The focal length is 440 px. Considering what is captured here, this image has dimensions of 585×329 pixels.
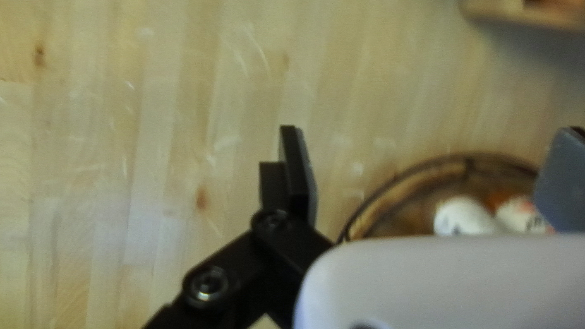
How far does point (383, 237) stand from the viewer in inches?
15.16

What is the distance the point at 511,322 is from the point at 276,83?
0.300 metres

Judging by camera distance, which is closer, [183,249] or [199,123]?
[199,123]

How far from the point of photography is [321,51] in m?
0.348

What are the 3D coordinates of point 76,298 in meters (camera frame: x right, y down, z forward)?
(-0.202, 0.126, 0.399)

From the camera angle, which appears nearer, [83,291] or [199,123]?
[199,123]

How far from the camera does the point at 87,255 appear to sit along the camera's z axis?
0.385 meters

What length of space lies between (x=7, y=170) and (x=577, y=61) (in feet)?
1.590

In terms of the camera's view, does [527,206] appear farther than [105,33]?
Yes

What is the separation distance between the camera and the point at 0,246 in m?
0.370

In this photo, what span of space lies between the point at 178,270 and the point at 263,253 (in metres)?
0.327

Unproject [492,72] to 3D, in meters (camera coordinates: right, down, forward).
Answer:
(0.165, -0.077, 0.375)

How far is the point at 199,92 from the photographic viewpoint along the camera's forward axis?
34.6cm

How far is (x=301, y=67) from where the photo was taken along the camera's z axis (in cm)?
35.1

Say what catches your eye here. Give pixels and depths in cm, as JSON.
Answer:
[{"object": "round basket", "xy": [468, 159], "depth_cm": 38.0}]

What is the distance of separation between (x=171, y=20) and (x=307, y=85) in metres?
0.120

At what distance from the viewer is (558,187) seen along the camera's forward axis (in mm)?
151

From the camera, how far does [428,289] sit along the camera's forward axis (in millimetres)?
74
